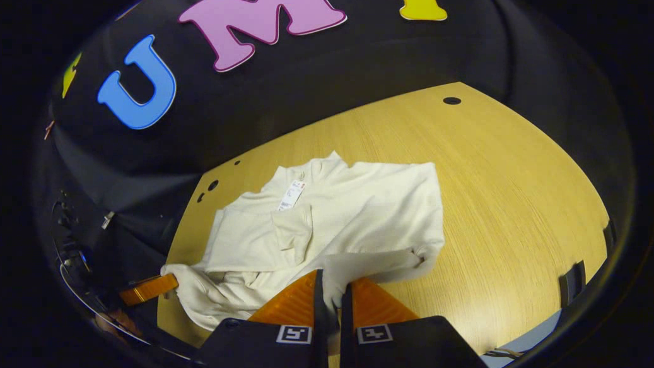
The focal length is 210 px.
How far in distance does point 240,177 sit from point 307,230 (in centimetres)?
40.0

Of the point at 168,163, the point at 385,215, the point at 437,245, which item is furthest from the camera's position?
the point at 168,163

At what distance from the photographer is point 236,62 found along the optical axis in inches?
15.25

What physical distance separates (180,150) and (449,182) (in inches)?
31.88

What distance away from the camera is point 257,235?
0.36 metres

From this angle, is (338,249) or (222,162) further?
(222,162)

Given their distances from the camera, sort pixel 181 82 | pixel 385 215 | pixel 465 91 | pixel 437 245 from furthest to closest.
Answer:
1. pixel 465 91
2. pixel 181 82
3. pixel 385 215
4. pixel 437 245

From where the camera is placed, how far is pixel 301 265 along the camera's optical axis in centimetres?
29.8

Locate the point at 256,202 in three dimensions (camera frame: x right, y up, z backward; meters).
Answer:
(-0.172, -0.051, -0.475)

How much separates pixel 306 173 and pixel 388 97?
426 mm

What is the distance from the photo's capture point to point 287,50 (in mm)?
401

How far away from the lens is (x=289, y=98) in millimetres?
549

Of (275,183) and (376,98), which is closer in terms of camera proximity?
(275,183)

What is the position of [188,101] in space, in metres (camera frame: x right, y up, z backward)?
(-0.402, 0.274, -0.437)

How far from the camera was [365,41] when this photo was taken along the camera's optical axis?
1.337ft

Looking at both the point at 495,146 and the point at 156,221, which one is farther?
the point at 156,221

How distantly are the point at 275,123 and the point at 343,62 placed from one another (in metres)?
0.31

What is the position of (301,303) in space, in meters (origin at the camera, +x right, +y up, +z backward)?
(-0.013, -0.071, -0.088)

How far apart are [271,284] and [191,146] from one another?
1.976 ft

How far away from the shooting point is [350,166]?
17.82 inches

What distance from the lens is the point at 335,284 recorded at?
11.0 centimetres

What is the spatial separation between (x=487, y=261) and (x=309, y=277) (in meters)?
0.25

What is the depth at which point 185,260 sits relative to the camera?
42.9 cm
